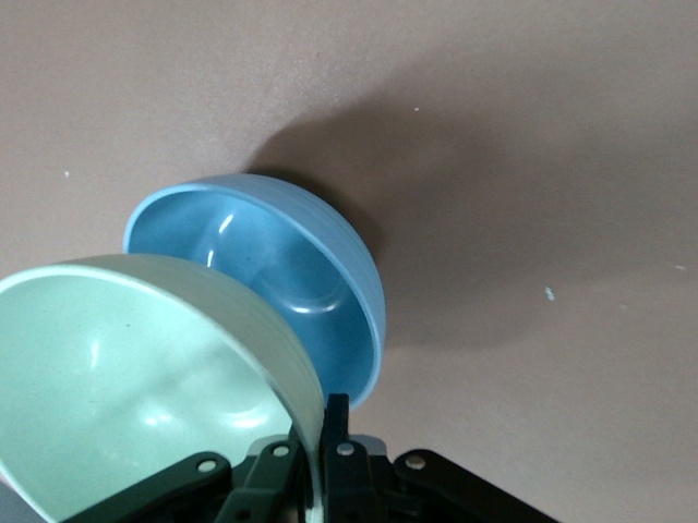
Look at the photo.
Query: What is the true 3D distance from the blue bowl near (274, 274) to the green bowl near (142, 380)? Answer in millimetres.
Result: 81 mm.
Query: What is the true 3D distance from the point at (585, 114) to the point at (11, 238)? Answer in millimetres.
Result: 415 mm.
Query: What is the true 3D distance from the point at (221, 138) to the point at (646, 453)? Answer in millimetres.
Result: 277 mm.
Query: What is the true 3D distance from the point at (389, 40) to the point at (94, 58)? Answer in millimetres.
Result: 162 mm.
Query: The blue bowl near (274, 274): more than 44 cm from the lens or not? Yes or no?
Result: No.
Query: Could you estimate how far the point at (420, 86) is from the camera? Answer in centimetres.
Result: 16.7 cm.
